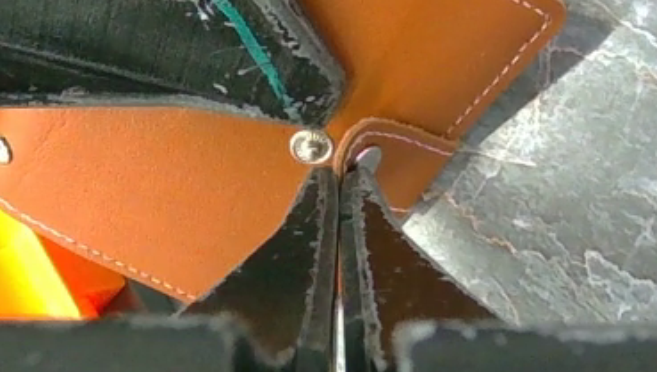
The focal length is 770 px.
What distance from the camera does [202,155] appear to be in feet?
0.511

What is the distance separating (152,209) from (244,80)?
0.042 metres

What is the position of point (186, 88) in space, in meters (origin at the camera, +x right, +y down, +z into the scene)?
(-0.025, -0.017, 0.135)

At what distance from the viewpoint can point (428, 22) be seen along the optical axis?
0.441 ft

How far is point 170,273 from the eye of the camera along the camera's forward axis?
17.1 cm

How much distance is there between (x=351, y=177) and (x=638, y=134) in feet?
0.187

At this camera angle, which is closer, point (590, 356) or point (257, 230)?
point (590, 356)

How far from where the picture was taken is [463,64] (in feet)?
0.462

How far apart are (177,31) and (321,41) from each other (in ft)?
0.083

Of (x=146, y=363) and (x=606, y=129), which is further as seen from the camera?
(x=606, y=129)

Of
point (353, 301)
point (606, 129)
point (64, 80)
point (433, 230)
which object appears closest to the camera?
point (353, 301)

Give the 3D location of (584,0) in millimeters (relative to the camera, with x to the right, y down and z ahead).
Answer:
(52, -37, 150)

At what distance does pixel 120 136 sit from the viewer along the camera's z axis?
0.154 m

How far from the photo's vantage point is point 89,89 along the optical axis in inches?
5.09

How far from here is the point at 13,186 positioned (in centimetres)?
16.4

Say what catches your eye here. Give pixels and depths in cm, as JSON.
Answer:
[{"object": "card holder", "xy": [399, 6], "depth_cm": 13.2}]

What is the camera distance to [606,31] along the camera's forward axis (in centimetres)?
14.8

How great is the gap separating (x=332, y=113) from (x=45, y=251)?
0.306ft
